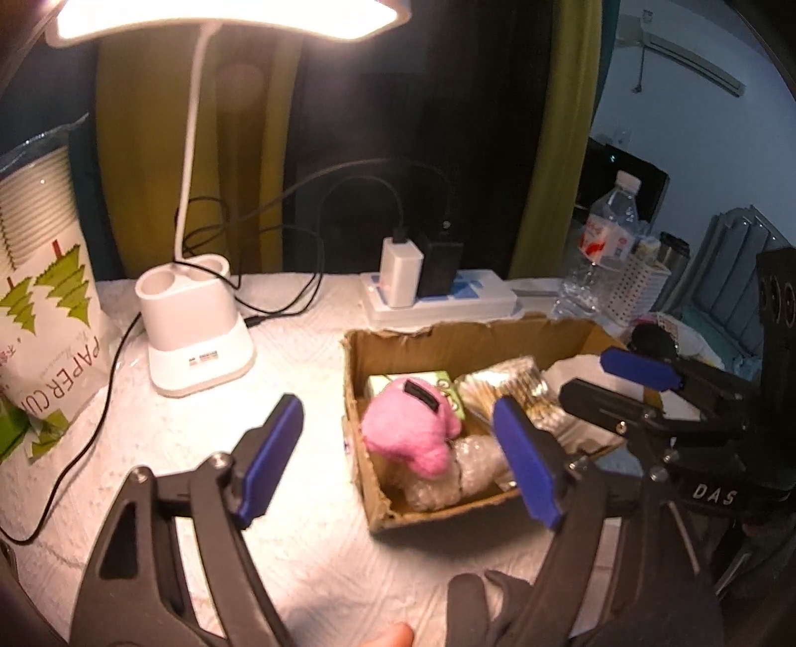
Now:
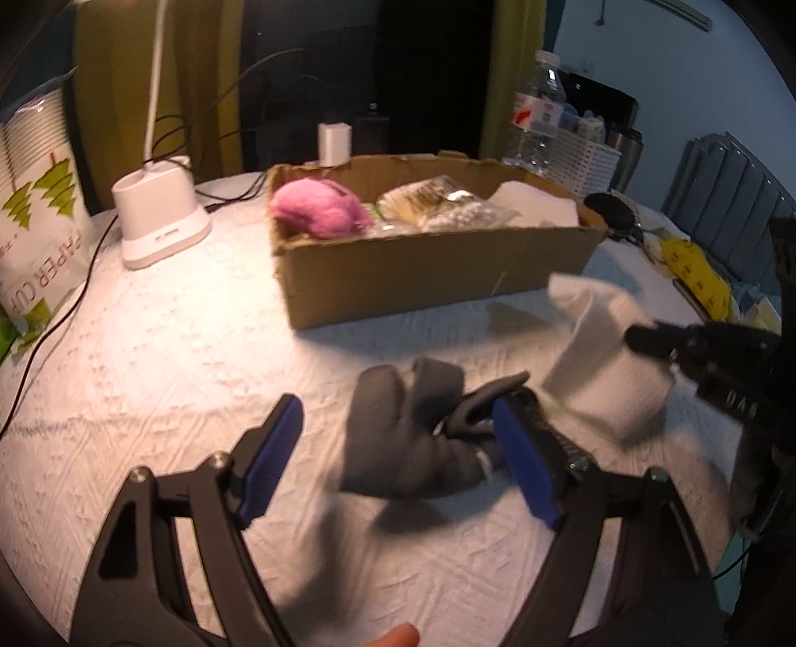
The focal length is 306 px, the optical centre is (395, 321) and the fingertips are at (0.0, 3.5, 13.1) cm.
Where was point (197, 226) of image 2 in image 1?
[240, 355]
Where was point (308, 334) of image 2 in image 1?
[386, 536]
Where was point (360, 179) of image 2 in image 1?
[439, 346]
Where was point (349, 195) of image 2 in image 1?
[441, 402]
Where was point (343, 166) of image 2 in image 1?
[423, 333]
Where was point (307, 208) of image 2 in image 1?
[408, 449]
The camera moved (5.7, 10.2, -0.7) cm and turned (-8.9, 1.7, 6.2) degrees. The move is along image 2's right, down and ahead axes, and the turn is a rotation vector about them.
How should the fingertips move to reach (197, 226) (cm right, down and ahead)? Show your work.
In image 1: (240, 355)
Lens distortion: too large to triangulate
Depth ≈ 24.8 cm
Right of the camera ≈ -19.8 cm
Down from the camera ≈ -9.6 cm
Offset = (right, down, depth) - fingertips = (-19.8, -9.6, 24.8) - (0.0, 3.5, 13.1) = (-19.8, -13.1, 11.7) cm
Between the fingers? no
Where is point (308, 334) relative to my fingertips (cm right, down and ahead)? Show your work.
In image 1: (386, 536)
Lens distortion: too large to triangulate
Depth ≈ 18.6 cm
Right of the camera ≈ -5.5 cm
Down from the camera ≈ 0.8 cm
Offset = (right, down, depth) - fingertips = (-5.5, 0.8, 18.6) - (0.0, 3.5, 13.1) = (-5.5, -2.7, 5.5) cm
Between the fingers? no
